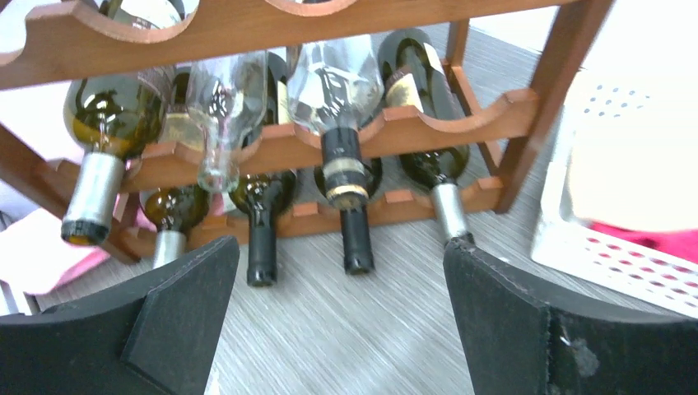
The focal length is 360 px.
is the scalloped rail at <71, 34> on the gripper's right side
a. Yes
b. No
b
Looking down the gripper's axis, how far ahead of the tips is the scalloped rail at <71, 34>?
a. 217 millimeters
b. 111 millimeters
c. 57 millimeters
b
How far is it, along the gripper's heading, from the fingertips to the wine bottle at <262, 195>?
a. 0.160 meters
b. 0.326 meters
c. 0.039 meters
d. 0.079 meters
a
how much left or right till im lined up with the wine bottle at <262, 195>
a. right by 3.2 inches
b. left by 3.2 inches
b
